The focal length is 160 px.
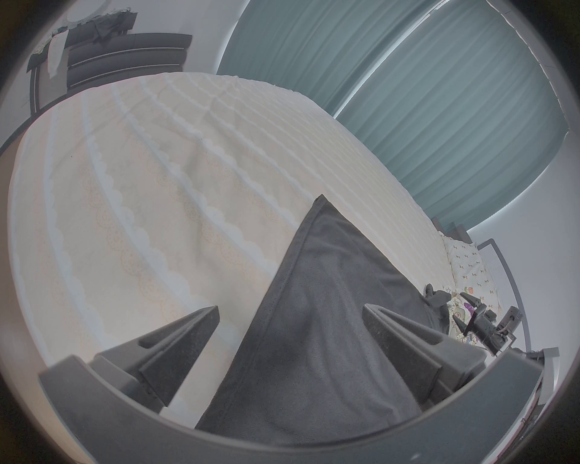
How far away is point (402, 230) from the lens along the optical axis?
464 millimetres

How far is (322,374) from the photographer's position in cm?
12.1

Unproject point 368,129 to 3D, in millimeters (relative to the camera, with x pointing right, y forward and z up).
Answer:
(694, 1129, 896)

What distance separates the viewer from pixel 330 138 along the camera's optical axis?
0.550m

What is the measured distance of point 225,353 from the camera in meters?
0.101

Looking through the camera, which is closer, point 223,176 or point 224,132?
point 223,176

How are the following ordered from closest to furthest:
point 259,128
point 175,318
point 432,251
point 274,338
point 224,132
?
point 175,318 < point 274,338 < point 224,132 < point 259,128 < point 432,251

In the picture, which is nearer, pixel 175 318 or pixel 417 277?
pixel 175 318

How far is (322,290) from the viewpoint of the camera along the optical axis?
17.5 cm

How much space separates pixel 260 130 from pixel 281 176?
0.148 m

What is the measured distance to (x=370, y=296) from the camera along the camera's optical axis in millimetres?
210

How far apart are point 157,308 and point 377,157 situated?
1642 millimetres

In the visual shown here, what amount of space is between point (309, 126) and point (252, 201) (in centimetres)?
47.1

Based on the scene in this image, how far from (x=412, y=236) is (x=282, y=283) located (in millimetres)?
578

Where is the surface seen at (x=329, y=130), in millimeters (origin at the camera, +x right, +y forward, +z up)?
(177, 616, 453)

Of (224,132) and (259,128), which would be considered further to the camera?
(259,128)

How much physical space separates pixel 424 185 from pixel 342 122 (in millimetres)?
970

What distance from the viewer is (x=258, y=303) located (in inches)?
5.42

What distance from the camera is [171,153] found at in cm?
16.5

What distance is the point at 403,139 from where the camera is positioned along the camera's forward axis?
1035mm

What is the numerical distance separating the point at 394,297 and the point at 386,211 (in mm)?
306

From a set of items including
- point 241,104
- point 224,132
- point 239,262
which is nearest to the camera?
point 239,262

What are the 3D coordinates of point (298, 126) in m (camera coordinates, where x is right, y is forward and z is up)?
(0.030, 0.439, 0.334)
